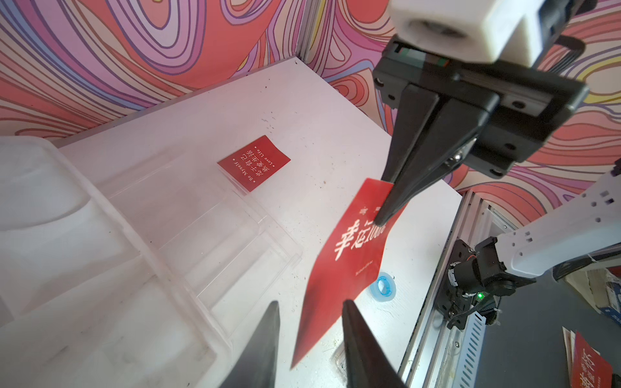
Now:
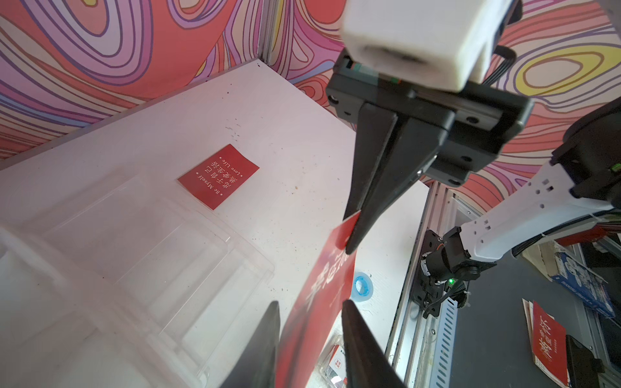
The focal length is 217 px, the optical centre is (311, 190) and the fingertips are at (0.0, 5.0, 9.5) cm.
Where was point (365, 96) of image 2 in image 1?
[410, 78]
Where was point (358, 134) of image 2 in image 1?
[399, 113]
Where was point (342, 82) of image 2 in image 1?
[389, 65]
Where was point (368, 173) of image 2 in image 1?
[404, 149]
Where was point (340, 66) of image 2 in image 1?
[389, 50]
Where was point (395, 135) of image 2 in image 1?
[435, 115]
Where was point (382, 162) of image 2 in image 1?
[419, 140]
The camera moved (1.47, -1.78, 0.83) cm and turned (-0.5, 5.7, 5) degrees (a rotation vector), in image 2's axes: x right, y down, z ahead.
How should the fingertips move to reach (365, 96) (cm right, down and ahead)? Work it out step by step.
Same point in image 1: (410, 78)
Lens distortion: small
With the camera's turn undone = (410, 78) rotated by (0.5, -5.7, -5) degrees = (376, 73)
Shift in y = 73 - 96 = -23 px
Pixels from centre = 73 - 190 = -117 px
Depth = (focal length × move down - pixels from centre × move ahead) / shift = (217 × (-1.78) - (-117) × 0.83) / (-23) = (-386.26 - (-97.11)) / (-23) = -289.15 / (-23) = 12.6 cm
Right of the camera ≈ 3.1 cm
Down from the camera ≈ -5.1 cm
Offset = (right, down, depth) - fingertips = (3.1, -5.1, 12.6) - (0.0, 5.0, 9.5) = (3.1, -10.1, 3.1) cm
Between the fingers? no
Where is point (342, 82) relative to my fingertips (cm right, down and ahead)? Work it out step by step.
Same point in image 1: (389, 65)
Lens distortion: small
With the camera's turn undone = (389, 65) rotated by (0.5, -5.7, -5) degrees = (355, 61)
Shift in y = 61 - 82 = -21 px
Pixels from centre = 61 - 190 = -129 px
Depth = (focal length × move down - pixels from centre × move ahead) / shift = (217 × (-1.78) - (-129) × 0.83) / (-21) = (-386.26 - (-107.07)) / (-21) = -279.19 / (-21) = 13.3 cm
Right of the camera ≈ 1.9 cm
Down from the camera ≈ -6.2 cm
Offset = (right, down, depth) - fingertips = (1.9, -6.2, 13.3) - (0.0, 5.0, 9.5) = (1.9, -11.2, 3.8) cm
Between the fingers? no
